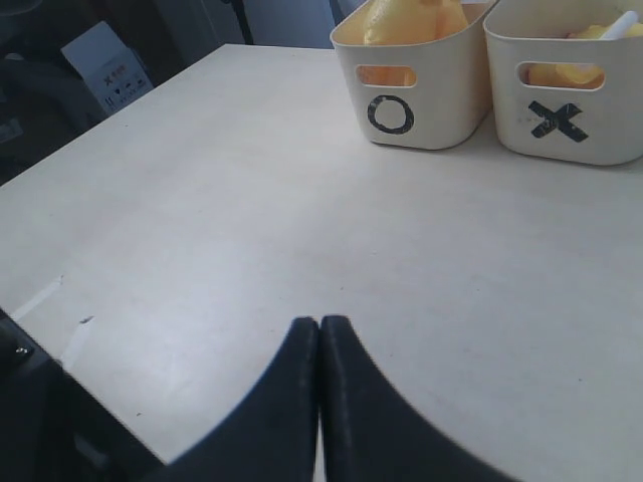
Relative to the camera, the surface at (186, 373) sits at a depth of 0.458 metres.
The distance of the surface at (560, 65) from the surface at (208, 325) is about 0.438 metres.
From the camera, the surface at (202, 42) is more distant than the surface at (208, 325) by 1.401 metres.
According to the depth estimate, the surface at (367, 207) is 0.568 metres from the camera.
